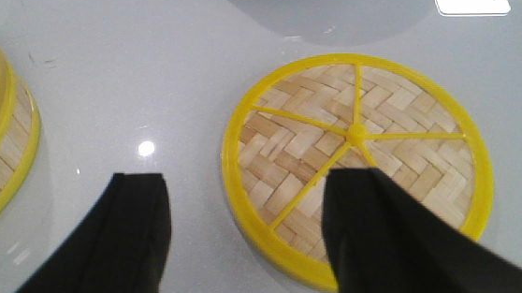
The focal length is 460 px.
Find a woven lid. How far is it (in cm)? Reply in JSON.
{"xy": [327, 111], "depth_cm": 40.0}
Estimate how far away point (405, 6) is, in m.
0.523
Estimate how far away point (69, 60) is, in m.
0.498
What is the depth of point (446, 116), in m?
0.405
